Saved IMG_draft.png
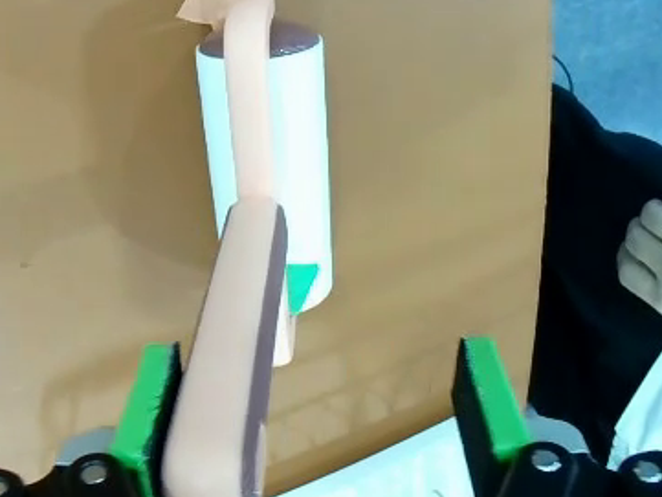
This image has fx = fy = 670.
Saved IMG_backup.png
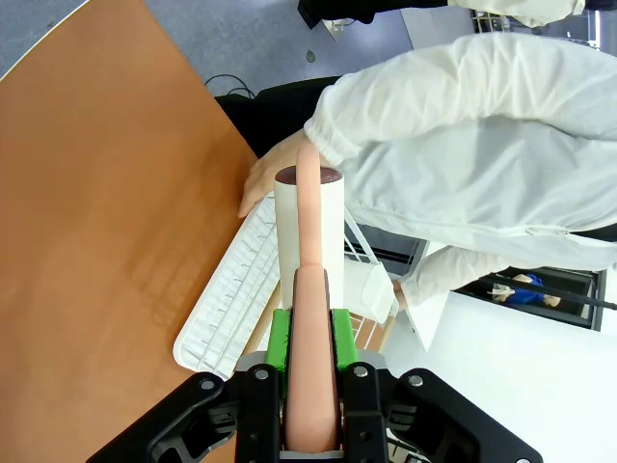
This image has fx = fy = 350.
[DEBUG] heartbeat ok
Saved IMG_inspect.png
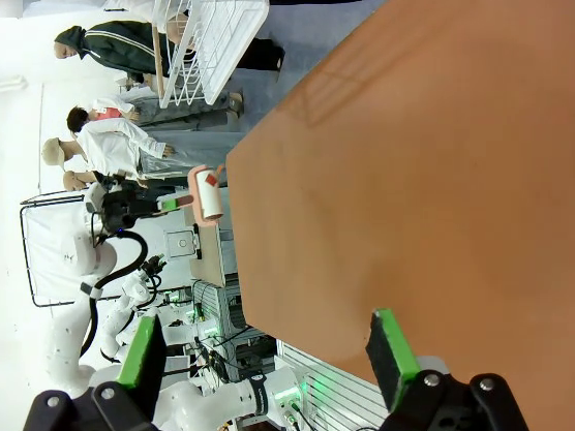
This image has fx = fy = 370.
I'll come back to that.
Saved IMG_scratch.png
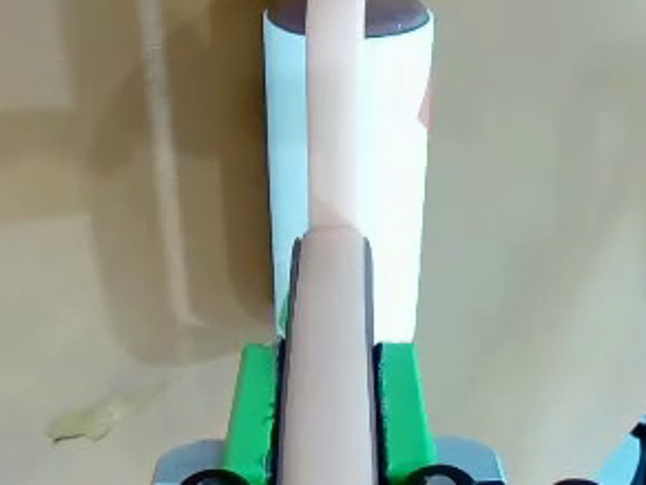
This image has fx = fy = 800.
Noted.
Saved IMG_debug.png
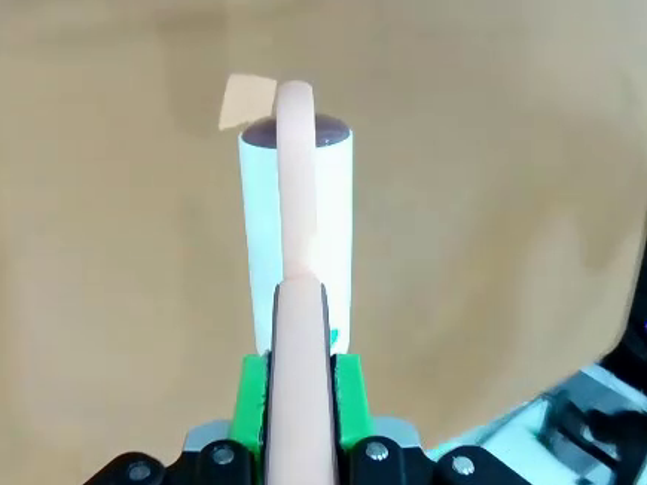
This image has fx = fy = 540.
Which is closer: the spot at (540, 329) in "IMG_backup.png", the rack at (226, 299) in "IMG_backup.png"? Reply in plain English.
It's the rack at (226, 299) in "IMG_backup.png".

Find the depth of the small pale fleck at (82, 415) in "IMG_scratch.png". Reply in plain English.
I'd say 206 mm.

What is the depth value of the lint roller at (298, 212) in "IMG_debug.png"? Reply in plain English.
Looks like 155 mm.

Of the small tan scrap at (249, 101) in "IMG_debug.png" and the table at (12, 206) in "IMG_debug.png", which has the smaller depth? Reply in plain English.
Pretty sure it's the table.

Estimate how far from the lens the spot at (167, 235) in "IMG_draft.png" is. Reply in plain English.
That's 262 mm.

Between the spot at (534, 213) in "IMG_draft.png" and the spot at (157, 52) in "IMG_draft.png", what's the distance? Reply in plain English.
Close to 218 mm.

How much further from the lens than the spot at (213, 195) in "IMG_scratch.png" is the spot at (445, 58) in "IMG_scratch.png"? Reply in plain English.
Something like 51 mm.

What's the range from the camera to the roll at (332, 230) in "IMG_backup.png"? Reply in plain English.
About 183 mm.

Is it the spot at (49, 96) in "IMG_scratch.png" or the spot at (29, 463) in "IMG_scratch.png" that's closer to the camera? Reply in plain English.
The spot at (49, 96) in "IMG_scratch.png".

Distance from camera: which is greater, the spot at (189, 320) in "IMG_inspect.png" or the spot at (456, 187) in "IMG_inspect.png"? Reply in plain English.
It would be the spot at (189, 320) in "IMG_inspect.png".

